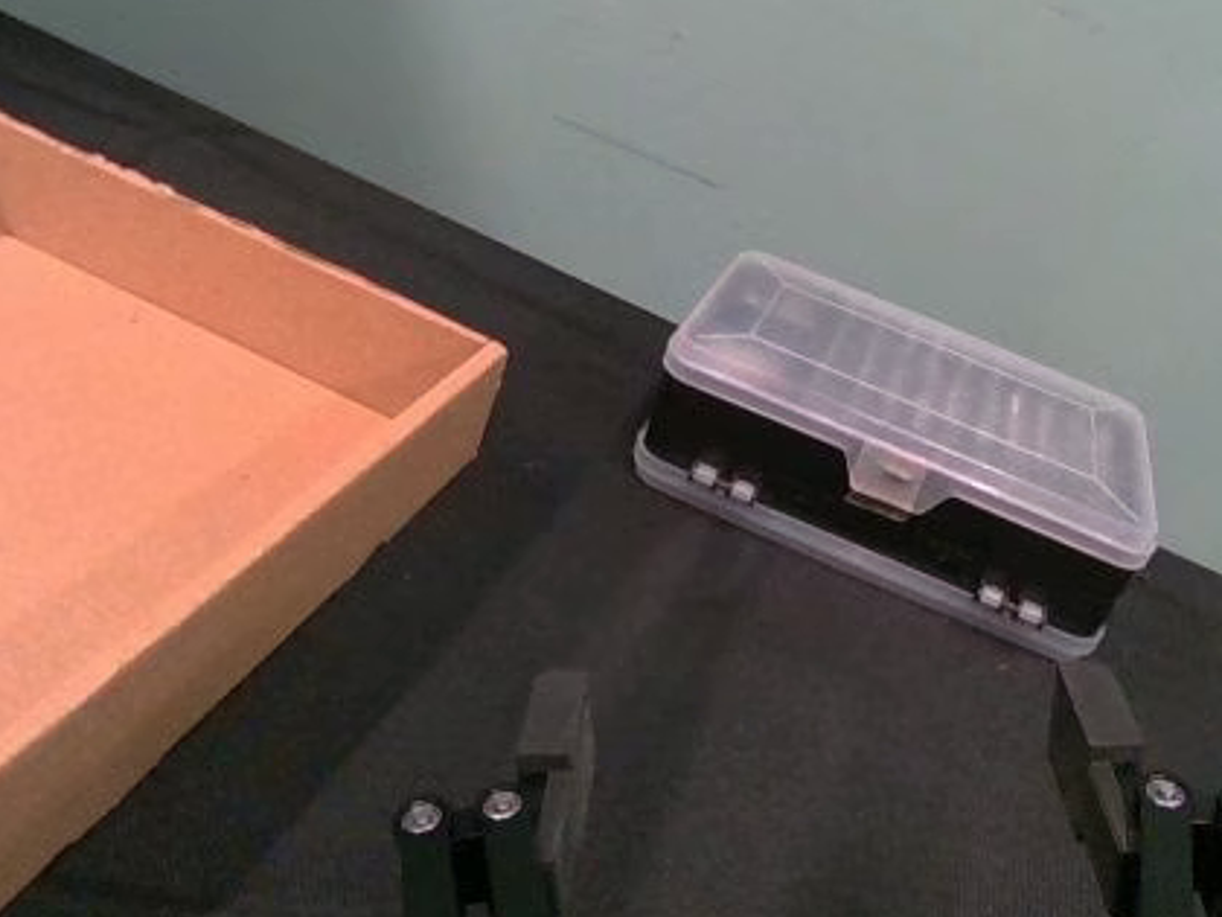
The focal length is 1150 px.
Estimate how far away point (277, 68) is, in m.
0.820
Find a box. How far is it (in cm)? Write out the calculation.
Position in the image: (827, 417)
Edge pixels: (668, 352), (1150, 555)
Size in the image = √((1150 - 668)² + (555 - 352)²) = 523 px
Real size ≈ 15.2 cm
Depth = focal length × real size / size in the image = 1150 × 15.2 / 523 = 33.4 cm
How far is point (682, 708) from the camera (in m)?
0.287
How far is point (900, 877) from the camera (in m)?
0.263
